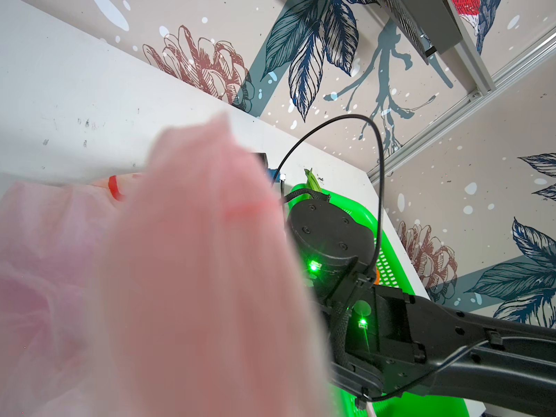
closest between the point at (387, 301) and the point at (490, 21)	the point at (387, 301)
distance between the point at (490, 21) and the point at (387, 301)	0.769 metres
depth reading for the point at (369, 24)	0.551 metres
